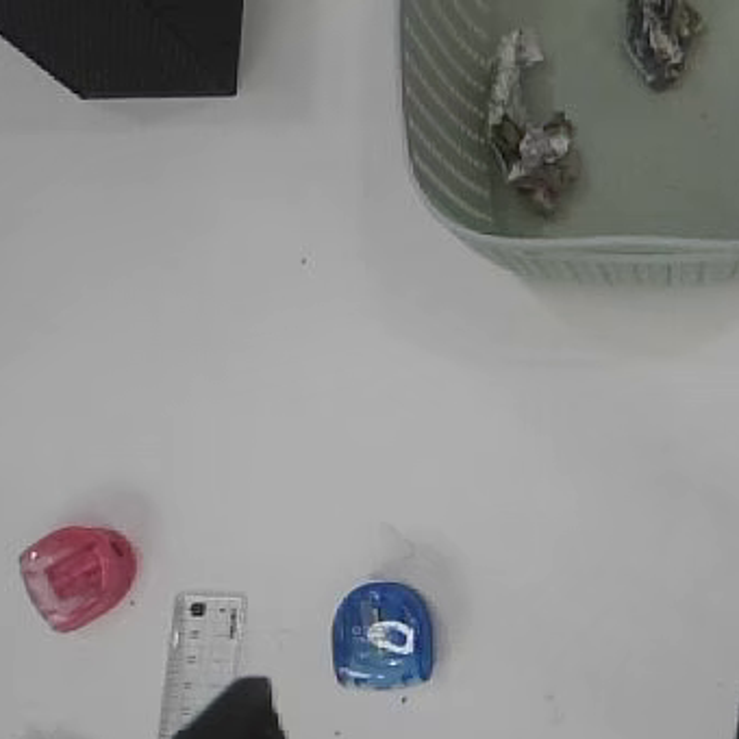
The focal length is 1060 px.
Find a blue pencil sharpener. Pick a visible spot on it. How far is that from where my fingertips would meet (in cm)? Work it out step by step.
Where the fingertips would meet: pixel (502, 703), depth ≈ 12.1 cm
Blue pencil sharpener: pixel (381, 640), depth ≈ 40.1 cm
Ahead = object depth - fingertip depth = 40.1 - 12.1 = 28.0 cm
Right of the fingertips ≈ -4.8 cm
Down from the fingertips ≈ 3.5 cm
Straight-line distance = √(ahead² + right² + down²) = √(28.0² + (-4.8)² + 3.5²) = 28.6 cm
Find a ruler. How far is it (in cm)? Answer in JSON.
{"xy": [207, 624], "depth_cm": 43.0}
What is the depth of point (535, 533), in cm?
41.3
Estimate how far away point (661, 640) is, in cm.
40.2
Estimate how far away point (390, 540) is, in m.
0.422
